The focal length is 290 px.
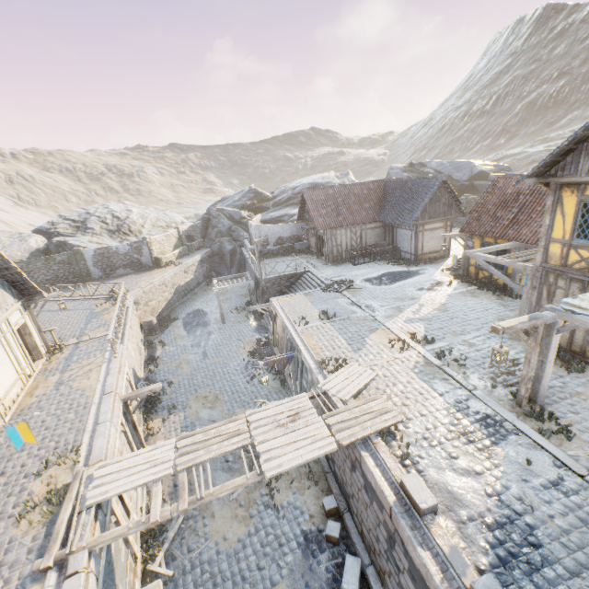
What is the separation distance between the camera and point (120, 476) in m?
7.69

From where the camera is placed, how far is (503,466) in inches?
279

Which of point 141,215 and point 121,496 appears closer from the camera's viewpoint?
point 121,496

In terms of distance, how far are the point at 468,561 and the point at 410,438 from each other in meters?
2.80

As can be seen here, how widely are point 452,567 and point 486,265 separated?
11495 millimetres

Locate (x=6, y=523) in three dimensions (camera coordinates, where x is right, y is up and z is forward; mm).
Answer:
(-6989, -5557, 7156)

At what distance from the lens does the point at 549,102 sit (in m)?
75.8

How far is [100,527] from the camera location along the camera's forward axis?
22.7ft

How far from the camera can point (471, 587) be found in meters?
4.91

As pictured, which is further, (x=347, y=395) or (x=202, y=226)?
(x=202, y=226)

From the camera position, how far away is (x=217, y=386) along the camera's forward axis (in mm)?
16422

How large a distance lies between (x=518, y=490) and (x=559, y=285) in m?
7.46

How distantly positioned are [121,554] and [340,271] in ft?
62.6

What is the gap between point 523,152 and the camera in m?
52.7

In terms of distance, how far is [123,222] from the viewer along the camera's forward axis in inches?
1427

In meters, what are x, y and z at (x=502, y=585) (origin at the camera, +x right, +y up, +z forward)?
(3.63, -5.07, 5.12)

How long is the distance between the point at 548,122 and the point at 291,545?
104396mm

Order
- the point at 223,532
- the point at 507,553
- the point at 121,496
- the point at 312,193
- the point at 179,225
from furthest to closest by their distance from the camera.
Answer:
the point at 179,225 → the point at 312,193 → the point at 223,532 → the point at 121,496 → the point at 507,553

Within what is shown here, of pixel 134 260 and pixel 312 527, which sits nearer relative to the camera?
pixel 312 527

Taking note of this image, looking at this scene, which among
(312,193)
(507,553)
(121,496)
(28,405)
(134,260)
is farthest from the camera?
(134,260)

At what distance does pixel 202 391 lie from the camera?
1619 centimetres

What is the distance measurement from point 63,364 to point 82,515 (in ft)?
31.3

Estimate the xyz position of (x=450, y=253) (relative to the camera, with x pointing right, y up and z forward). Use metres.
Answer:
(12.57, 3.30, 23.73)
